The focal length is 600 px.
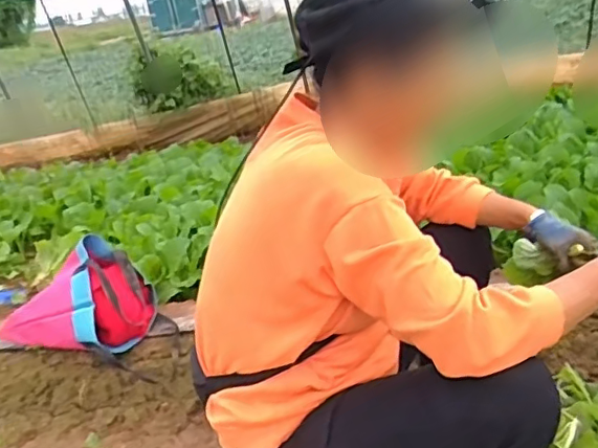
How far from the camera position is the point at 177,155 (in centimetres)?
287.3

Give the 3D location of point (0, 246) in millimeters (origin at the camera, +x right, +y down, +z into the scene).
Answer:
(-1191, 90, 2463)

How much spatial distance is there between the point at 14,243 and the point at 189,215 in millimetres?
877

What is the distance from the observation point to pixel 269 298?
0.831 m

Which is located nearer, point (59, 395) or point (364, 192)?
point (364, 192)

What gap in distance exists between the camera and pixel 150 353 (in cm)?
158.5

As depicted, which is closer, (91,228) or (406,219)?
(406,219)

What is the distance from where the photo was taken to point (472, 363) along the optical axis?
71.8cm

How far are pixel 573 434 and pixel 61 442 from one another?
1.142m

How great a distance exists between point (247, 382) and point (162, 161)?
2.070 metres

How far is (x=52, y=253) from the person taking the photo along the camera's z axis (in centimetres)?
220.7

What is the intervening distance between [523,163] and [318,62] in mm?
1218

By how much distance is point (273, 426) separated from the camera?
0.888m

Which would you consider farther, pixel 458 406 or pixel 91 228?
pixel 91 228

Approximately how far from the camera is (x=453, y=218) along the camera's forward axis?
108.6 cm

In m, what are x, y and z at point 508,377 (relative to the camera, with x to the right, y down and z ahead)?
(0.256, 0.188, 0.715)

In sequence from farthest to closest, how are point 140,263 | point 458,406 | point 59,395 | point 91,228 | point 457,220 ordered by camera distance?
1. point 91,228
2. point 140,263
3. point 59,395
4. point 457,220
5. point 458,406

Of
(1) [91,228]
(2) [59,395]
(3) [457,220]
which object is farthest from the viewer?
(1) [91,228]

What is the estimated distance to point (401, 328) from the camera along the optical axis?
74.7cm

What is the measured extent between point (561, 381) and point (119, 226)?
1602mm

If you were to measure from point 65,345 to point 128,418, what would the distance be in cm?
30.0

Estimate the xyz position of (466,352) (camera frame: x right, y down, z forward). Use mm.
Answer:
(205, 157, 718)

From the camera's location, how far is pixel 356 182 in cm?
75.0
